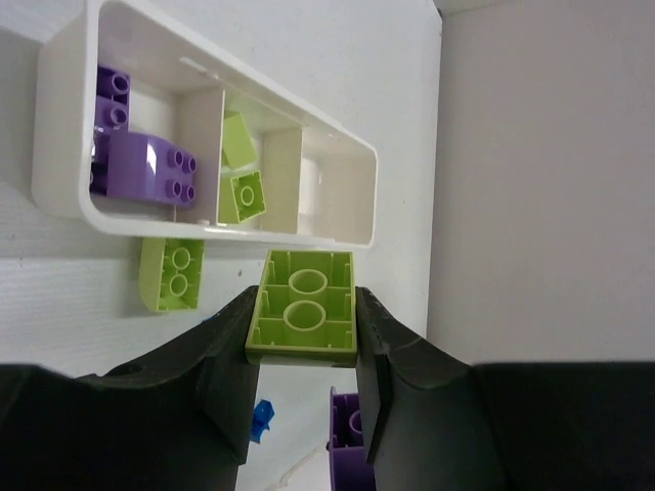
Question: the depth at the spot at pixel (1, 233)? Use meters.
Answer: 0.18

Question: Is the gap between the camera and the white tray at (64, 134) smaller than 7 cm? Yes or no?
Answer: no

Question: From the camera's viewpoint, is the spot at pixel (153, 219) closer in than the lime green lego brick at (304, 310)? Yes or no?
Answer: no

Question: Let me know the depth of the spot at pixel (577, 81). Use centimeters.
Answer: 71

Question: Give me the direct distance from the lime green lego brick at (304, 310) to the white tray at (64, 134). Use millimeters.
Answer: 122

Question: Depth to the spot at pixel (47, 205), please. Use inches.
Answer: 7

